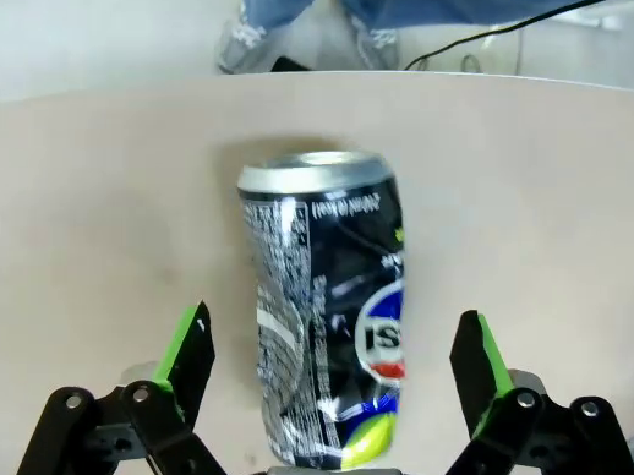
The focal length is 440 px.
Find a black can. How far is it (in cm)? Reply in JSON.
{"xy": [322, 216], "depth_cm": 12.7}
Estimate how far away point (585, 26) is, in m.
1.07
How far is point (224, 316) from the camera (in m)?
0.18
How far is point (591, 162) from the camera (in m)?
0.21
